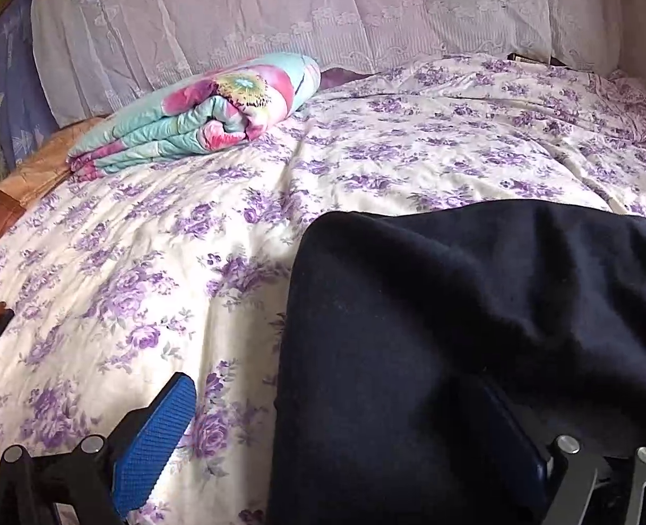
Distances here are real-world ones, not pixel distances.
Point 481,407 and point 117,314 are 18.9 cm apart.
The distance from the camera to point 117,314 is 16.4 cm.
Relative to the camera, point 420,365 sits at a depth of 10.5 cm.
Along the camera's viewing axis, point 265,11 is 62.0 cm out.
